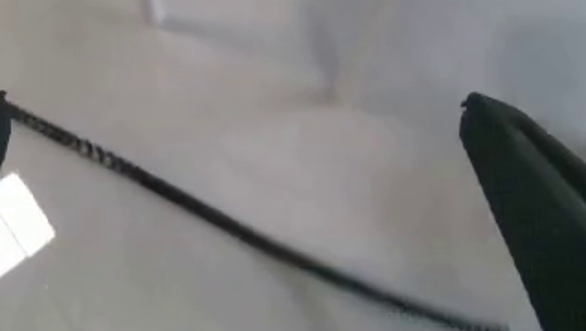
Which one is more distant from the lens: pixel x=28, y=230 or pixel x=452, y=2? Answer in JSON.

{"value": "pixel x=452, y=2"}

What depth does the camera see pixel x=94, y=85 at, in cm? Answer in JSON.

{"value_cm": 97.9}

Say the depth of pixel x=269, y=155. (Unit: cm) Answer in JSON.

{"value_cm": 97.4}

In this photo, does pixel x=485, y=269 lie less than 45cm from the point the shot was taken from? Answer in JSON.

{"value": false}

